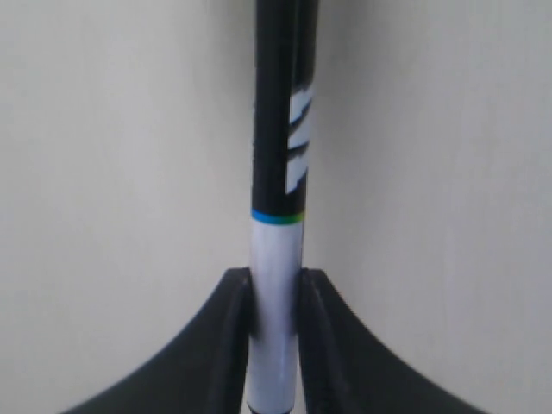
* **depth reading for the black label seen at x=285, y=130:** 9.7 cm
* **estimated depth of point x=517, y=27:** 11.7 cm
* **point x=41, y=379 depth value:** 25.1 cm
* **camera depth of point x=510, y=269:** 13.4 cm
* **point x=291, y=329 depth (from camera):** 11.4 cm
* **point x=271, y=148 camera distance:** 9.9 cm
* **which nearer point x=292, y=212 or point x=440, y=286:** Point x=292, y=212
